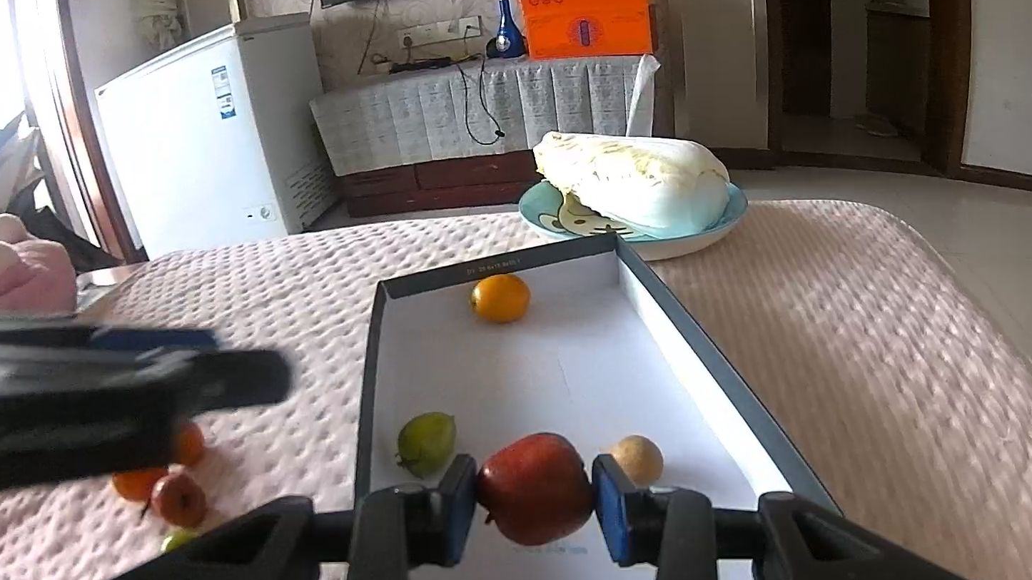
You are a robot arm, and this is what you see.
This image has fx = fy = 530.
Between the cabbage near x=664, y=185 and the red fruit near x=532, y=485, the one lying at greater depth is the cabbage.
The red fruit near x=532, y=485 is roughly 27 mm across.
A straight line from the cabbage near x=664, y=185 to the red fruit near x=532, y=485 would be 319 mm long.
